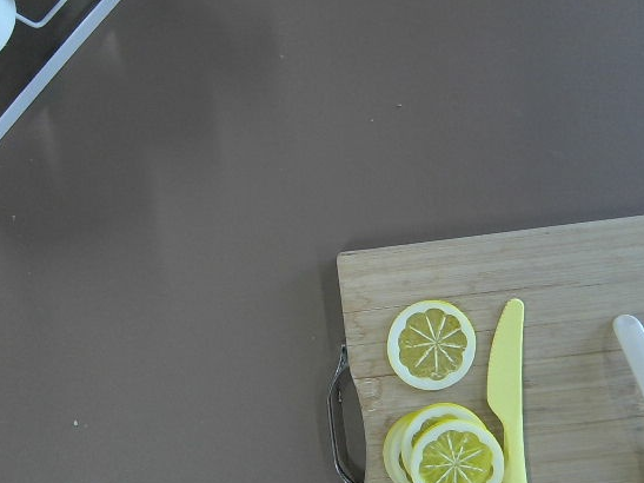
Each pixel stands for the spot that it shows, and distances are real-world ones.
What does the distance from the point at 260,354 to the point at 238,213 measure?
99mm

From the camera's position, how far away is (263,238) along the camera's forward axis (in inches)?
15.13

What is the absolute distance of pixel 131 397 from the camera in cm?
38.7

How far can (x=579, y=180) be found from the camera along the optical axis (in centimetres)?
37.1

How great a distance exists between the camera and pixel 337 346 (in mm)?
379

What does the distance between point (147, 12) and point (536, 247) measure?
12.45 inches

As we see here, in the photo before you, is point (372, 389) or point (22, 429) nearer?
point (372, 389)

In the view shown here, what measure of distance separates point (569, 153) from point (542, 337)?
0.417ft

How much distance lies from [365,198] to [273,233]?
0.225 ft

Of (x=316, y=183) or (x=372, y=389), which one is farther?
(x=316, y=183)

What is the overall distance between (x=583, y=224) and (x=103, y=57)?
35.2 centimetres

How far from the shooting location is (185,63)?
0.391 metres

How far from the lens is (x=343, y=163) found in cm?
38.2

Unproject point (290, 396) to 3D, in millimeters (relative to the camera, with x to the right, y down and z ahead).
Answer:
(-22, 107, 380)

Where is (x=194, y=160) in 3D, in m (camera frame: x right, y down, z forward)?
(-0.090, -0.057, 0.389)

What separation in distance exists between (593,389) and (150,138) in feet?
1.132

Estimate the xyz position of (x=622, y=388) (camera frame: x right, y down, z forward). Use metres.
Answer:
(0.195, 0.095, 0.350)

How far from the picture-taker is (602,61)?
0.373 meters

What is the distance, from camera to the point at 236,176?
1.269 ft

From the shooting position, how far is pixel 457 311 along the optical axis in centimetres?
35.4

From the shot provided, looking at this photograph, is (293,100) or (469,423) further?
(293,100)
